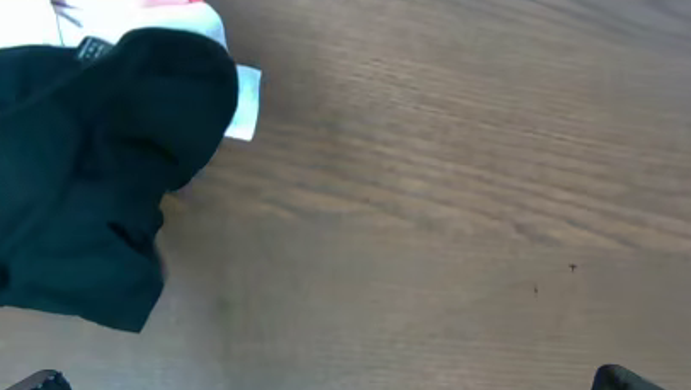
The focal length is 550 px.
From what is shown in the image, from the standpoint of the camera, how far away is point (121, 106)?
329 mm

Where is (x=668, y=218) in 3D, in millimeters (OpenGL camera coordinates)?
(266, -20, -467)

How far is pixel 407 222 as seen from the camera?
403 millimetres

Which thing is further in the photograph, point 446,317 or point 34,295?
point 446,317

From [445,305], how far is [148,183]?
217 millimetres

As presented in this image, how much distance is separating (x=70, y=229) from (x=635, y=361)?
406mm

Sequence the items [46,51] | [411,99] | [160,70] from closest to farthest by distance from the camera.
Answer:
1. [46,51]
2. [160,70]
3. [411,99]

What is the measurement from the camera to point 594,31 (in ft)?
1.650

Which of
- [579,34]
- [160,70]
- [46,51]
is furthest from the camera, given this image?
[579,34]

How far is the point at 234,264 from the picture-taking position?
362 mm

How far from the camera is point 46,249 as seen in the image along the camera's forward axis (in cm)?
31.2

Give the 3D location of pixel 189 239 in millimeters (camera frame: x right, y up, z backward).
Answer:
(-103, -29, -358)

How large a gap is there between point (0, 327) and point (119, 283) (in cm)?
7.4

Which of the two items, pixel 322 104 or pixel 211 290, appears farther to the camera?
pixel 322 104

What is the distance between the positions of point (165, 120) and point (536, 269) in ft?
0.941

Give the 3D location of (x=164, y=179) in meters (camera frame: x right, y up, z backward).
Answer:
(-0.112, 0.009, -0.335)

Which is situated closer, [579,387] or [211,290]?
[211,290]

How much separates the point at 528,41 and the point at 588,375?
0.895 feet

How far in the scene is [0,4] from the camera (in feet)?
1.098

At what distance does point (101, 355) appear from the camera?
0.326 meters

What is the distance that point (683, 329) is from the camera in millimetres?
441

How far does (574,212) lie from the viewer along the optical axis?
17.48 inches

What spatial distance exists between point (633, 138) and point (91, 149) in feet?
1.404
